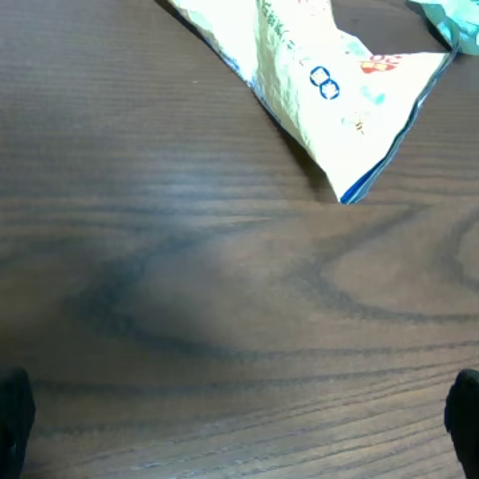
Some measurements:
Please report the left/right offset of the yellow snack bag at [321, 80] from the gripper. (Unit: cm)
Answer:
4.4 centimeters right, more or less.
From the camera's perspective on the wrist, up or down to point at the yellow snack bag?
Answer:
Up, in the image.
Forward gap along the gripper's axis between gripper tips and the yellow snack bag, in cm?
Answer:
16.6 centimeters or so.
